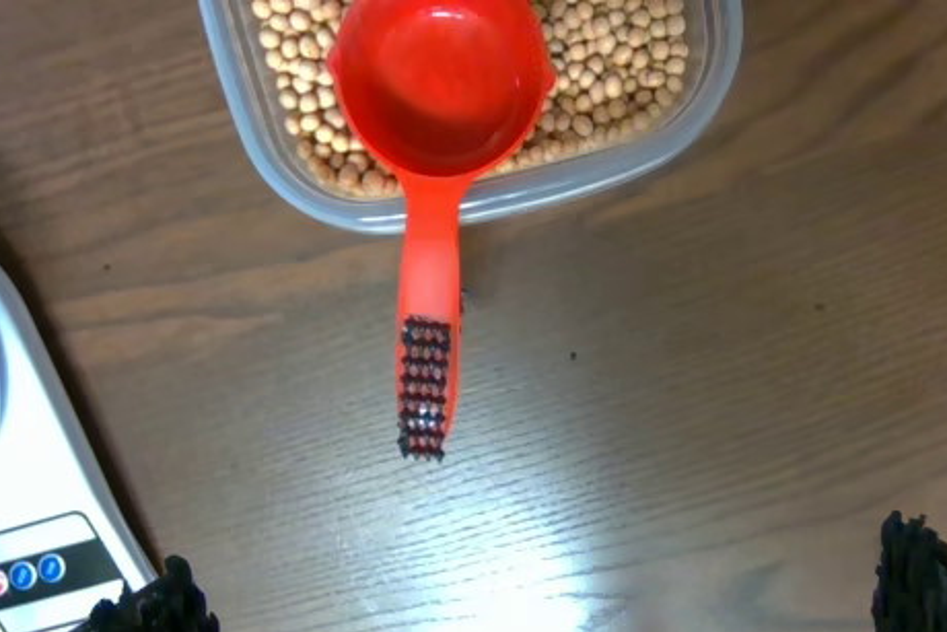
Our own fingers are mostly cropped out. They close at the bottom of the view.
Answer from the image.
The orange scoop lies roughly 17.8 cm from the fingertips.
